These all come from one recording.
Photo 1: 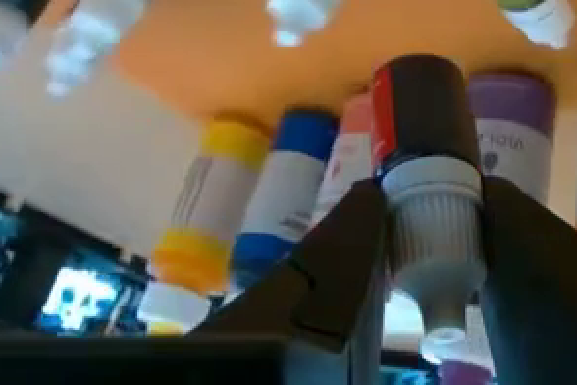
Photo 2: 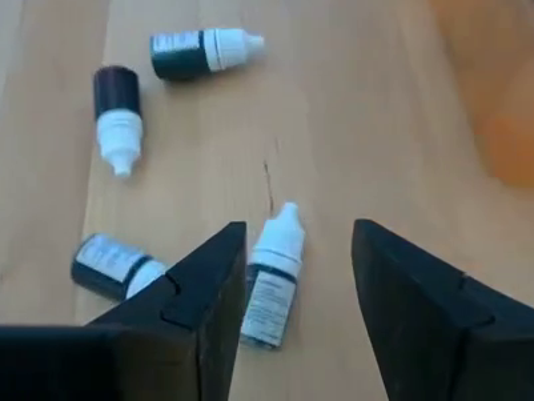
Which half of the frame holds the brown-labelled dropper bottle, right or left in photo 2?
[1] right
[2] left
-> [2]
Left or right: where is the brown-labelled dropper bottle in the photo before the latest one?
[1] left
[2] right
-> [2]
